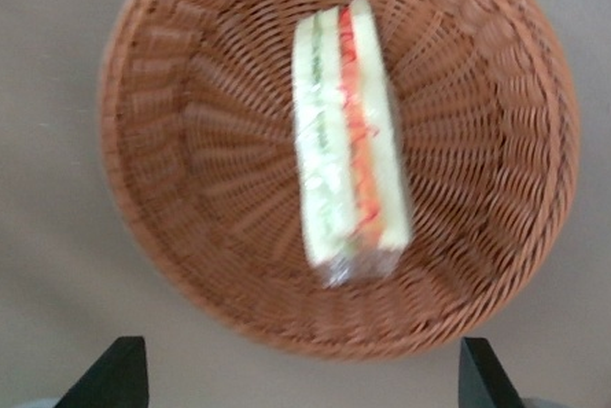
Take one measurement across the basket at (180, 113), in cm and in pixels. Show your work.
Physical size: about 28.7 cm
Edges: (102, 124), (578, 124)
Size in the image = 578 - 102 = 476 px
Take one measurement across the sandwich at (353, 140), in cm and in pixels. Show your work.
Physical size: about 5.2 cm
Edges: (296, 149), (394, 135)
Size in the image = sqrt((394 - 296)^2 + (149 - 135)^2) = 99 px
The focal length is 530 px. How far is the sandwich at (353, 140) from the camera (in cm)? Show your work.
Depth = focal length * physical size / size in the image = 530 * 5.2 / 99 = 27.8 cm
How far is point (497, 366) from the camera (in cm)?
13.0
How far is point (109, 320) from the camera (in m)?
0.461
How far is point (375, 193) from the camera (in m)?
0.264
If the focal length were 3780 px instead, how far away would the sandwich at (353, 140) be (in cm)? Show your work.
Depth = focal length * physical size / size in the image = 3780 * 5.2 / 99 = 198.5 cm
